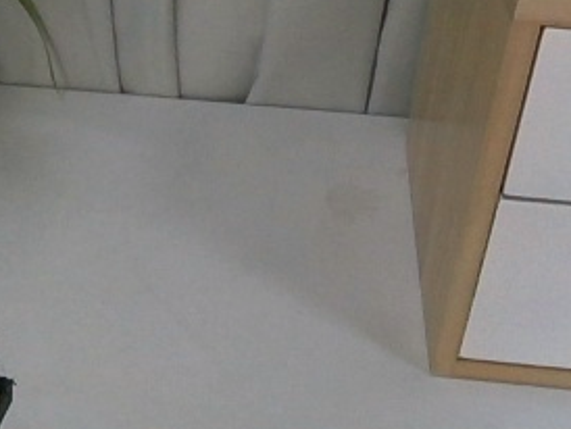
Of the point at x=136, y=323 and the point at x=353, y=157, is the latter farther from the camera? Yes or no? yes
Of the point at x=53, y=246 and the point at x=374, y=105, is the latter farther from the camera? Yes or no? yes
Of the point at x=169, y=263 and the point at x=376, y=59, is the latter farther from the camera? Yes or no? yes
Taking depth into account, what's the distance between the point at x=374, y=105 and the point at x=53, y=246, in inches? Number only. 11.5
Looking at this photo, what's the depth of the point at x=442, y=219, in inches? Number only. 17.5
